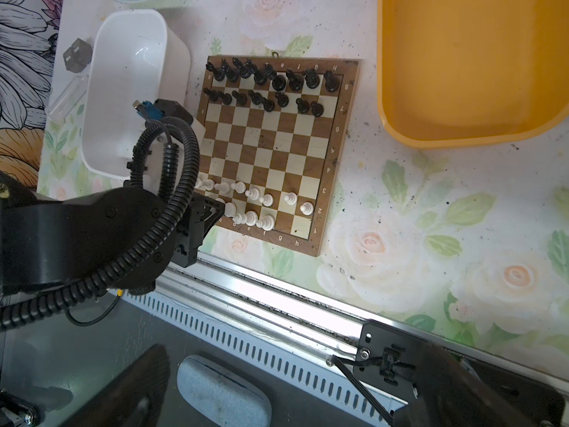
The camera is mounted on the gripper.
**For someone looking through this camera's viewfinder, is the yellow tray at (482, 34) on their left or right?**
right

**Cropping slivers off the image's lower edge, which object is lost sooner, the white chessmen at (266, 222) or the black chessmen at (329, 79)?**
the white chessmen

